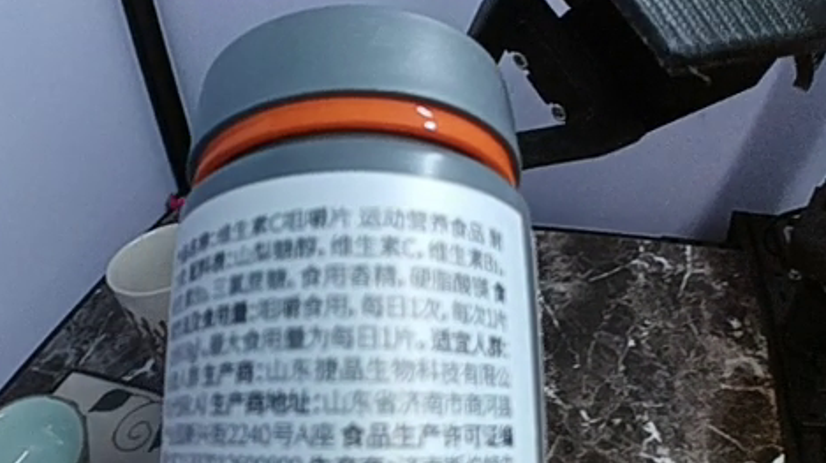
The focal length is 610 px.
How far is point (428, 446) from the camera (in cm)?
5.8
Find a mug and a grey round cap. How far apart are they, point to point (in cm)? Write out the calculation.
Mug: pixel (140, 271), depth ≈ 46.6 cm
Grey round cap: pixel (324, 51), depth ≈ 7.0 cm
Difference in the image plane ≈ 15.9 cm
Depth difference = 46.6 - 7.0 = 39.6 cm
Straight-line distance = sqrt(difference in the image plane^2 + depth difference^2) = sqrt(15.9^2 + 39.6^2) = 42.7 cm
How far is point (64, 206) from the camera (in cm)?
65.5
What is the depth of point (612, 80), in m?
0.172
